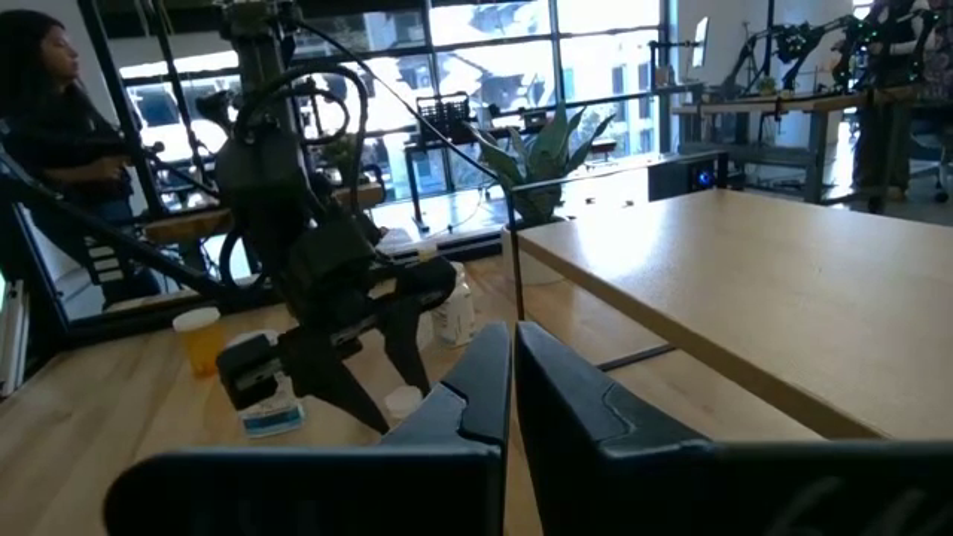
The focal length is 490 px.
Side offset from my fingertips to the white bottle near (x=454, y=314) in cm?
3.7 left
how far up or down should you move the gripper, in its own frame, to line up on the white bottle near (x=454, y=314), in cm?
16.5 down
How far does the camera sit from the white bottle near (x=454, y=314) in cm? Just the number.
50.7
